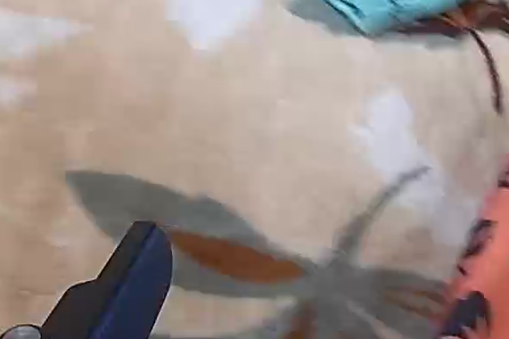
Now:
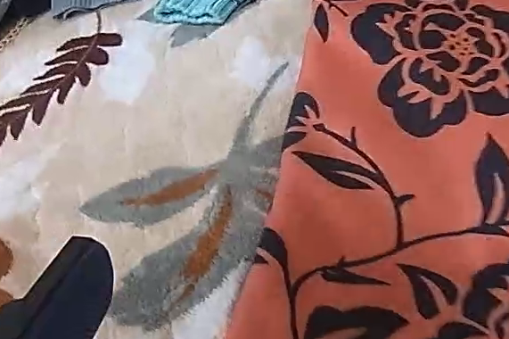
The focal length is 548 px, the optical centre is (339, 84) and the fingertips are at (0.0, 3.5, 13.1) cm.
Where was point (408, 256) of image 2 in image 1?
out of view
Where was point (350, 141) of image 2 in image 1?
out of view
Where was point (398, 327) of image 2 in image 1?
out of view
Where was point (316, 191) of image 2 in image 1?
out of view
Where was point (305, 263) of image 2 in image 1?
out of view
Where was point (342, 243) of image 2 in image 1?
out of view
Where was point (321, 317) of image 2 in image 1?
out of view
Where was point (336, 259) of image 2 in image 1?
out of view
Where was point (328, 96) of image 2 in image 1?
[501, 317]
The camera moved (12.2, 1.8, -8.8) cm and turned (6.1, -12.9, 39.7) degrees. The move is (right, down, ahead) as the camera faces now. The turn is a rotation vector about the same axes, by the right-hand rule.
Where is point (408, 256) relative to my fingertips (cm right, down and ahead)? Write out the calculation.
Match in image 1: out of view, so can't triangulate
Depth ≈ 17.0 cm
Right of the camera ≈ 2.2 cm
Down from the camera ≈ 5.6 cm
From the fingertips = (right, down, depth) - fingertips = (2.2, 5.6, 17.0) - (0.0, 3.5, 13.1) = (2.2, 2.1, 3.9) cm
Is that point where the fingertips would close? no
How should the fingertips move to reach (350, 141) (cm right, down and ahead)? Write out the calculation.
Match in image 1: out of view, so can't triangulate
Depth ≈ 20.0 cm
Right of the camera = (x - centre x) · depth / focal length = (350 - 339) · 20.0 / 548 = 0.4 cm
Down from the camera = (y - centre y) · depth / focal length = (141 - 84) · 20.0 / 548 = 2.1 cm
From the fingertips = (right, down, depth) - fingertips = (0.4, 2.1, 20.0) - (0.0, 3.5, 13.1) = (0.4, -1.4, 6.9) cm
Is that point where the fingertips would close? no
